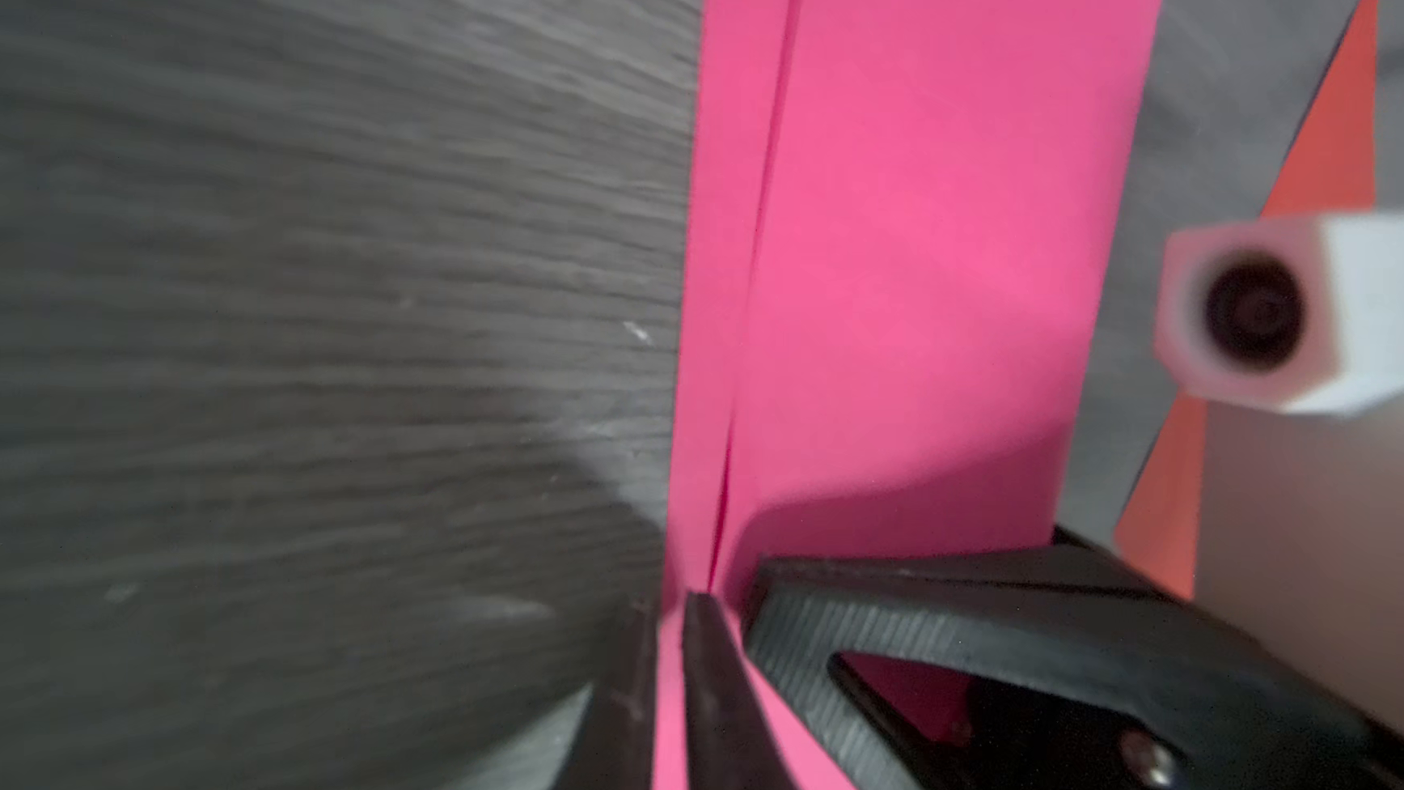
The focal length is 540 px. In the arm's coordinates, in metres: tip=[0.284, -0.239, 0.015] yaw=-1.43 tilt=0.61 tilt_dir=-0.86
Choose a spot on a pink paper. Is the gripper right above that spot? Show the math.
Pink paper: pixel (880, 371)
Where the gripper would land: (657, 629)
Error right in the picture ≈ 0.042 m
Error up in the picture ≈ 0.040 m
Picture right, in the arm's axes = (cos(yaw), sin(yaw)) = (cos(-1.43), sin(-1.43)) = (0.140, -0.990)
Picture up, in the arm's axes = (-sin(yaw), cos(yaw)) = (0.990, 0.140)
Move = error right × picture right + error up × picture up = 0.042 × (0.140, -0.990) + 0.040 × (0.990, 0.140) = (0.045, -0.036) m
Target = tip + move = (0.284, -0.239) + (0.045, -0.036) = (0.329, -0.275) m
Length of the move = √(0.045² + (-0.036)²) = 0.058 m
Lined up (within 0.02 m)? 0.058 ≥ 0.02, so no
